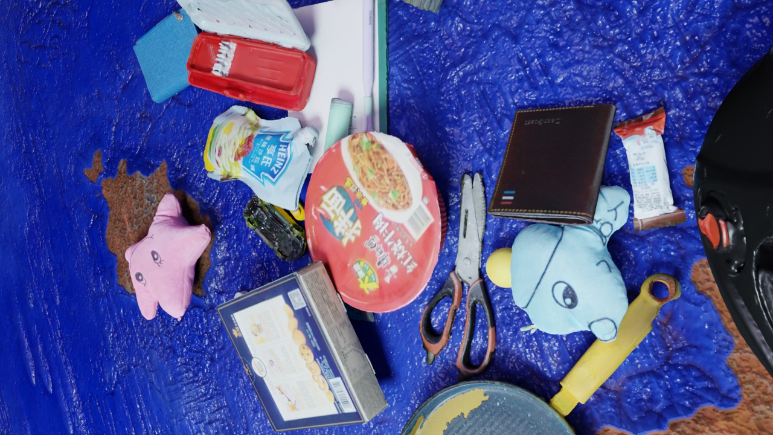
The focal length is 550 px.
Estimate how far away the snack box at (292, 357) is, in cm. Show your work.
Edges: (286, 275), (356, 423)
Physical span parallel to the image plane ≈ 19.5 cm
Span in the image = √((356 - 286)² + (423 - 275)²) = 164 px
Depth = focal length × physical span / span in the image = 550 × 19.5 / 164 = 65.4 cm
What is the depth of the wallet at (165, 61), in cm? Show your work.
Edges: (140, 66), (198, 31)
Physical span parallel to the image plane ≈ 10.0 cm
Span in the image = √((198 - 140)² + (66 - 31)²) = 68 px
Depth = focal length × physical span / span in the image = 550 × 10.0 / 68 = 80.9 cm
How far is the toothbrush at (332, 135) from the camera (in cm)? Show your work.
Edges: (344, 100), (311, 252)
Physical span parallel to the image plane ≈ 18.9 cm
Span in the image = √((344 - 311)² + (252 - 100)²) = 156 px
Depth = focal length × physical span / span in the image = 550 × 18.9 / 156 = 66.6 cm
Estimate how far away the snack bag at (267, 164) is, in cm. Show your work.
Edges: (207, 136), (310, 167)
Physical span parallel to the image plane ≈ 13.8 cm
Span in the image = √((310 - 207)² + (167 - 136)²) = 108 px
Depth = focal length × physical span / span in the image = 550 × 13.8 / 108 = 70.3 cm
